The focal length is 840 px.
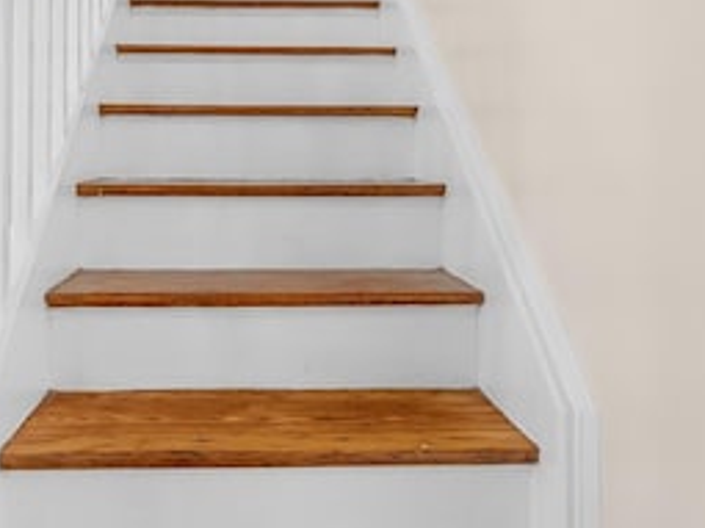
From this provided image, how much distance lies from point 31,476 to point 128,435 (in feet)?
0.49

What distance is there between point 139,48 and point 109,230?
62cm

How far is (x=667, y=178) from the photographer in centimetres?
99

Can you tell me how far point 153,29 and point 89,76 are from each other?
1.72 ft

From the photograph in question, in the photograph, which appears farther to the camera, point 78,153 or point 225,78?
point 225,78

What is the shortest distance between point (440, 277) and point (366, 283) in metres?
0.16

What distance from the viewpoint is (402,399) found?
150 centimetres

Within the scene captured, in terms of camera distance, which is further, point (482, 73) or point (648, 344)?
point (482, 73)

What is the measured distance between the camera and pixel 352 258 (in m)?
1.81

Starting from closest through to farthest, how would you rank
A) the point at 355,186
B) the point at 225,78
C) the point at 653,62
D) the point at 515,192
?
the point at 653,62 → the point at 515,192 → the point at 355,186 → the point at 225,78

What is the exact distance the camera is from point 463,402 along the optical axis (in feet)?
4.87

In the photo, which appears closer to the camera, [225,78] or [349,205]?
[349,205]

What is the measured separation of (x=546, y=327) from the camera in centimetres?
131

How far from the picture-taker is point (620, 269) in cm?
111

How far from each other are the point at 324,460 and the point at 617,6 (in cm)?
74

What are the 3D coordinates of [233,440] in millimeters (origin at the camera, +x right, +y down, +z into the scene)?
(-182, 260, 1274)

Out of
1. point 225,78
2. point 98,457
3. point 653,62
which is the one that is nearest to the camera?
point 653,62

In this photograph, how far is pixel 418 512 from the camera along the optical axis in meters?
1.30

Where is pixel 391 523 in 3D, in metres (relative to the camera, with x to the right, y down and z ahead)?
(0.05, 0.38, 1.30)

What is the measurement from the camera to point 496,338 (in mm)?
1476

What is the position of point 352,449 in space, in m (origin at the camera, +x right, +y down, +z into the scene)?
(-0.01, 0.26, 1.27)

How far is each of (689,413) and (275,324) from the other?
73 centimetres

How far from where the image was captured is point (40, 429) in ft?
4.14
